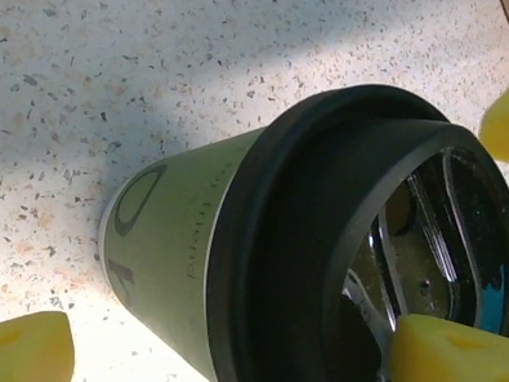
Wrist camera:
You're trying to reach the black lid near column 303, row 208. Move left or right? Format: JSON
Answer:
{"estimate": "right"}
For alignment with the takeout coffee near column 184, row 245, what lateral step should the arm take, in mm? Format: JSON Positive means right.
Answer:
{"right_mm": -10}
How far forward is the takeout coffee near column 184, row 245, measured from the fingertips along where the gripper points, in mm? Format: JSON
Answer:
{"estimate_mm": 20}
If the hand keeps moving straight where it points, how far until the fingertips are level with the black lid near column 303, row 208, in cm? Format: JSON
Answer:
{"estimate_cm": 1}
